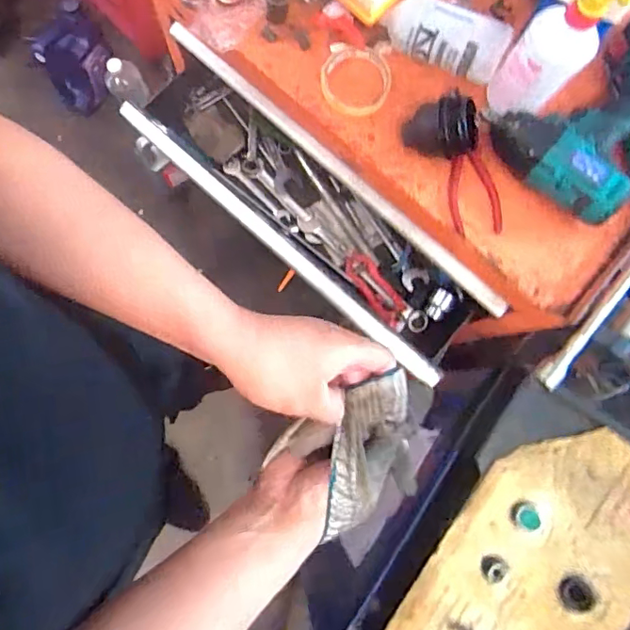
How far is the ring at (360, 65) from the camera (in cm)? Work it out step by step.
Edges: (355, 48), (355, 117)
Real size across the view ≈ 8.6 cm
Size in the image = 117 − 48 = 69 px
Focal length ≈ 530 px
Depth = focal length × real size / size in the image = 530 × 8.6 / 69 = 66.1 cm
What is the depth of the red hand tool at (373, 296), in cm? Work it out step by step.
Edges: (348, 255), (404, 326)
Real size across the view ≈ 14.2 cm
Size in the image = √((404 − 348)² + (326 − 255)²) = 90 px
Depth = focal length × real size / size in the image = 530 × 14.2 / 90 = 83.6 cm
